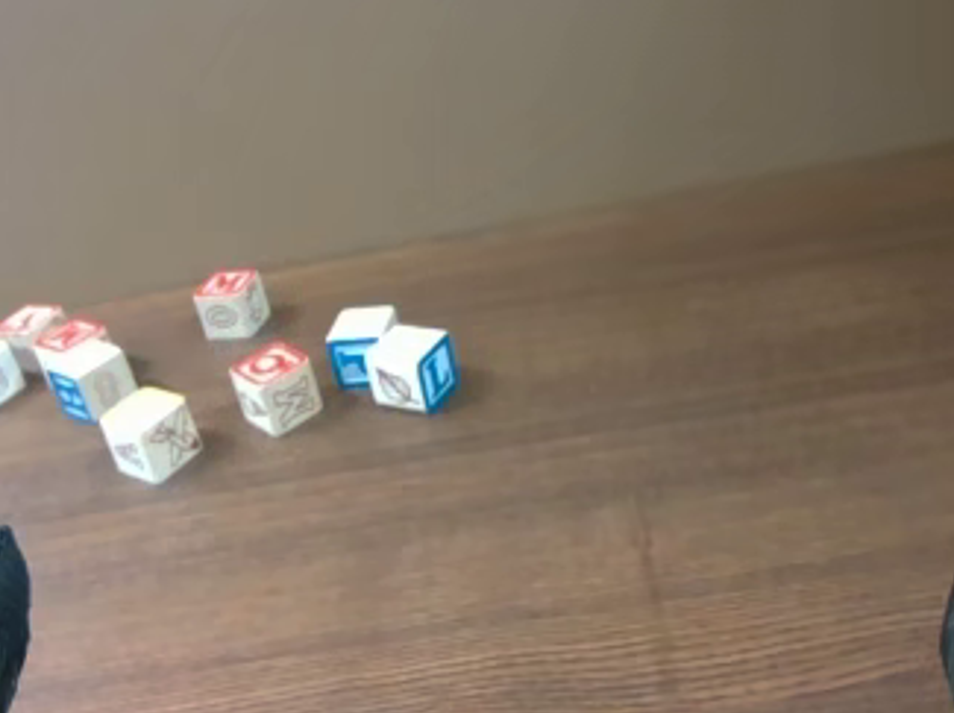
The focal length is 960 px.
**how far do I still have to push forward to be even with the small pale wooden cube at (154, 438)
(in centimeters)**
28.6

**How far should you strafe to line up with the small pale wooden cube at (154, 438), in centimeters?**
15.5 to the left

